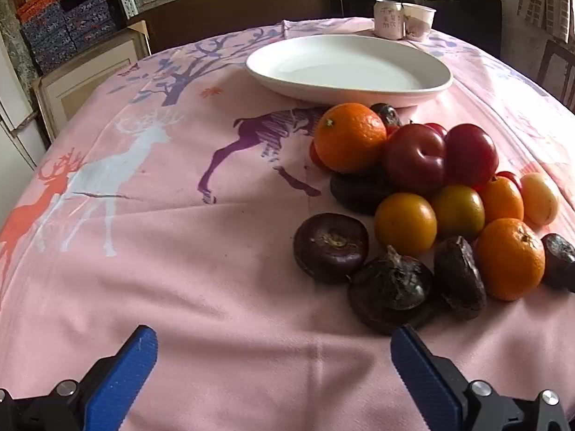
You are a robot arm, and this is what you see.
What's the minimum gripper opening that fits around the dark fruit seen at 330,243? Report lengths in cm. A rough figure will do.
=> Roughly 4 centimetres.
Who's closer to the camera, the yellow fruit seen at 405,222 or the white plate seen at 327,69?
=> The yellow fruit is closer to the camera.
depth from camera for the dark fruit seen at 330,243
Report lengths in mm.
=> 147 millimetres, roughly.
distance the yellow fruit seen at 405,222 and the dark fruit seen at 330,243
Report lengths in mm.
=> roughly 41 millimetres
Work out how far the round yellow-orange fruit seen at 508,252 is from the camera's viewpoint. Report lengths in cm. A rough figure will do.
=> The camera is 11 centimetres from the round yellow-orange fruit seen at 508,252.
